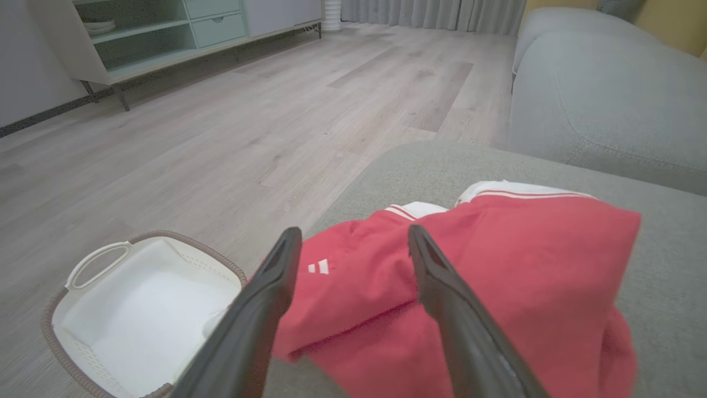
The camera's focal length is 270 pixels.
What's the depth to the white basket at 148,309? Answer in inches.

~18.9 inches.

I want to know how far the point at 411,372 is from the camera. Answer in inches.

~3.8 inches.

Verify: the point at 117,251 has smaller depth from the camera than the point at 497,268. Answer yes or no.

No.

